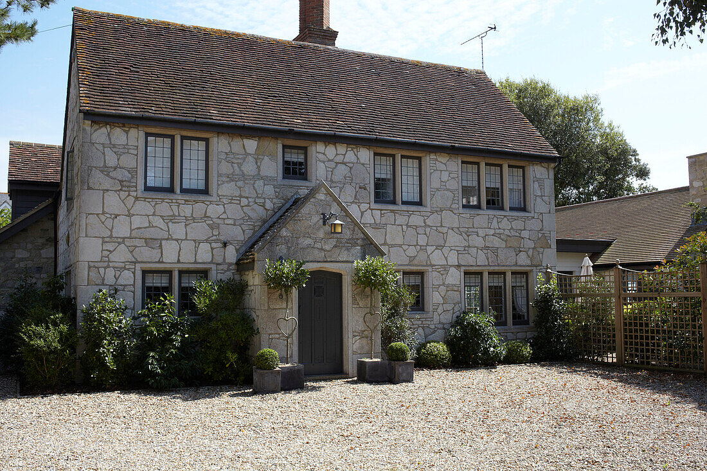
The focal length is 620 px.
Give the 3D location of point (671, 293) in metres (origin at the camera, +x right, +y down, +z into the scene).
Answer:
(6.39, 1.16, 12.49)

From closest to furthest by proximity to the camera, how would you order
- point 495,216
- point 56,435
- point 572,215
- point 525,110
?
point 56,435, point 495,216, point 572,215, point 525,110

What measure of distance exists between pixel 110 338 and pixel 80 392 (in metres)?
1.00

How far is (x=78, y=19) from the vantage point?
14.2 meters

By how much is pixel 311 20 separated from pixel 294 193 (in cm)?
658

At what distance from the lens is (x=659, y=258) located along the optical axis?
20062mm

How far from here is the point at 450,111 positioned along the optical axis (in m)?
16.4

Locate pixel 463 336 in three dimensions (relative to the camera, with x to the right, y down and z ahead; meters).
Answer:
(2.50, 2.29, 14.10)

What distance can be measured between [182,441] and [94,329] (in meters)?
4.36

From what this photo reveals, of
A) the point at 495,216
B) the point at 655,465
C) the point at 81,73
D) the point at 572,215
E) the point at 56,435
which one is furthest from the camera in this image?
the point at 572,215

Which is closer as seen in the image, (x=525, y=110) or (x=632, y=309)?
(x=632, y=309)

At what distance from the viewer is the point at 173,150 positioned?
12.7 meters

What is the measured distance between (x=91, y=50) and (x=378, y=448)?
1080cm

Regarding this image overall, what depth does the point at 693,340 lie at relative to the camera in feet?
40.2

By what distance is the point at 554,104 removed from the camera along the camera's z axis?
117 ft

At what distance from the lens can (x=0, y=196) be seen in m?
48.1

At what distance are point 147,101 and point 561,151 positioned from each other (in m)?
28.6

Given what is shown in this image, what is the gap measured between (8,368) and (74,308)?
12.2 ft

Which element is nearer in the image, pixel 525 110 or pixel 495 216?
pixel 495 216

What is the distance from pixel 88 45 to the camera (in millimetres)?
13484

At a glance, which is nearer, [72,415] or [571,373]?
[72,415]

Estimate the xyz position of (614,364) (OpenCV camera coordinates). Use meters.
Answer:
(5.78, 2.85, 13.79)

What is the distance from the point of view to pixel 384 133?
565 inches
